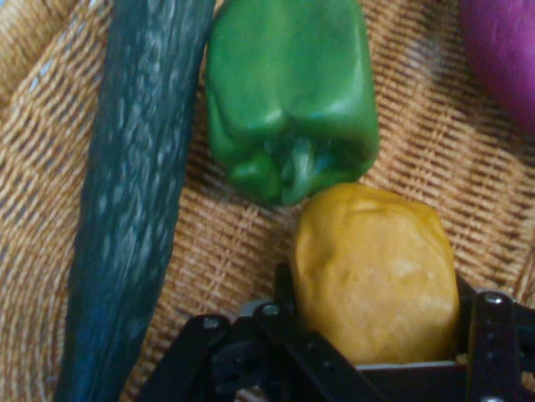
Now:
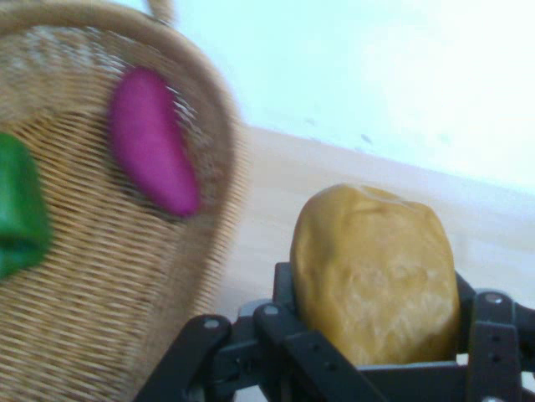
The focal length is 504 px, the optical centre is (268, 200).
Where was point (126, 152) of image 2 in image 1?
[506, 41]
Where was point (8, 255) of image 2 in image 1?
[319, 170]
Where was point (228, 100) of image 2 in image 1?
out of view
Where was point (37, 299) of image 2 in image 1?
hidden
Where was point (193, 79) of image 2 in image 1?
out of view
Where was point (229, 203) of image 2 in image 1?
out of view
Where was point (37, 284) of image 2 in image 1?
hidden
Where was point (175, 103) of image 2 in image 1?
out of view
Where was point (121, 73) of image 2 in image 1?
out of view
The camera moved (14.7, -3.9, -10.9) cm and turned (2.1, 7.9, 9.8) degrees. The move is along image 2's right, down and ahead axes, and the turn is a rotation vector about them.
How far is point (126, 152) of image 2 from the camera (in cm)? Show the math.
Match in image 1: (506, 41)
Lens distortion: small
Without the rotation = (506, 41) rotated by (-2.1, -7.9, -9.8) degrees = (397, 38)
Disparity in x = 397 - 126 = 271 px
Pixels from centre = 397 - 268 = 129 px
Depth = (focal length * move right - pixels from centre * move ahead) / disparity = (504 * 14.7 - 129 * (-10.9)) / 271 = (7408.8 - (-1406.1)) / 271 = 8814.9 / 271 = 32.5 cm
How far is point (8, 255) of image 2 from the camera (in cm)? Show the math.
Match in image 1: (319, 170)
Lens distortion: small
Without the rotation = (319, 170) rotated by (-2.1, -7.9, -9.8) degrees = (245, 186)
Disparity in x = 245 - 8 = 237 px
Pixels from centre = 245 - 268 = -23 px
Depth = (focal length * move right - pixels from centre * move ahead) / disparity = (504 * 14.7 - (-23) * (-10.9)) / 237 = (7408.8 - 250.7) / 237 = 7158.1 / 237 = 30.2 cm
